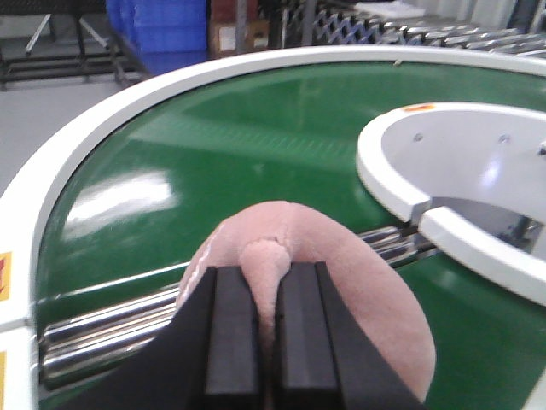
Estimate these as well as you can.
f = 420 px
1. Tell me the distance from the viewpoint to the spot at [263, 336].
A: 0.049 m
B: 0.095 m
B
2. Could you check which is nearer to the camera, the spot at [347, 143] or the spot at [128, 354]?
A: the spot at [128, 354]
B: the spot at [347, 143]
A
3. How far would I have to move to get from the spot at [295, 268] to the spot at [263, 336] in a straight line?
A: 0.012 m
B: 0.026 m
B
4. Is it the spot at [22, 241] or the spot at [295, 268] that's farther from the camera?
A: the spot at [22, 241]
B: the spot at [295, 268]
A
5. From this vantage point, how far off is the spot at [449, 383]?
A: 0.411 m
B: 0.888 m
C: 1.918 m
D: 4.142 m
A
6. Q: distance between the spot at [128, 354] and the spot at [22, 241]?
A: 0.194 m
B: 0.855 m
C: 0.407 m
A
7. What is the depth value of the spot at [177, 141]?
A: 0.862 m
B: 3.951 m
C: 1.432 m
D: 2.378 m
A
